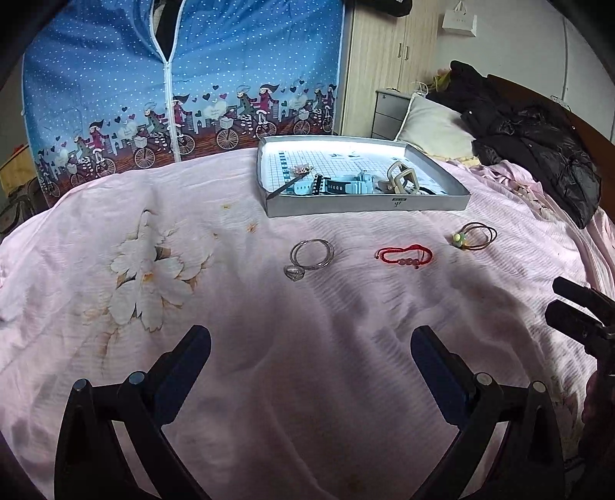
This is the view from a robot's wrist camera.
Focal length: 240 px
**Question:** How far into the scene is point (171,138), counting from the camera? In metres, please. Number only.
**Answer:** 0.746

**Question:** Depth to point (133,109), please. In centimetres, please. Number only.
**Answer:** 57.7

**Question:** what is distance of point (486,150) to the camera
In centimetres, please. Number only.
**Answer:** 59.0

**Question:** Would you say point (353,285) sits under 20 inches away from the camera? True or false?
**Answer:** true

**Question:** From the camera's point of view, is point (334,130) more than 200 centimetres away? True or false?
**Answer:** false

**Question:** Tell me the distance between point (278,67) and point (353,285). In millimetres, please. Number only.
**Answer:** 978

